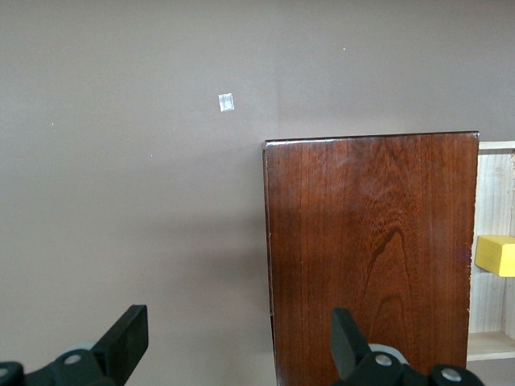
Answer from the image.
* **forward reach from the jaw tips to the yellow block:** 11.0 inches
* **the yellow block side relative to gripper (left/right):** right
